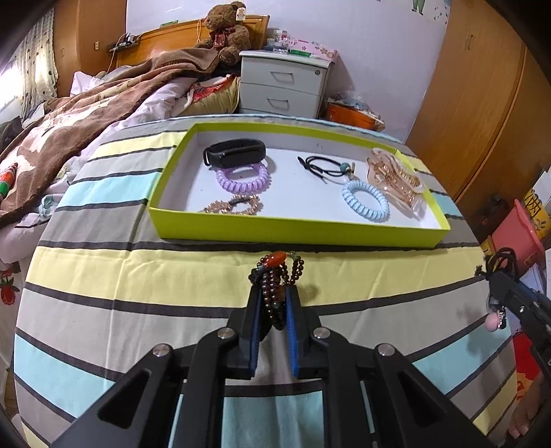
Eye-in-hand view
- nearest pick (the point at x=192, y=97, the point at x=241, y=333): The point at x=241, y=333
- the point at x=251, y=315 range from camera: 91mm
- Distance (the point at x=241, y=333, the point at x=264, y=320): 34mm
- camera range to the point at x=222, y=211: 173mm
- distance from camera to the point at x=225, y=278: 143mm
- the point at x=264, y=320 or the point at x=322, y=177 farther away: The point at x=322, y=177
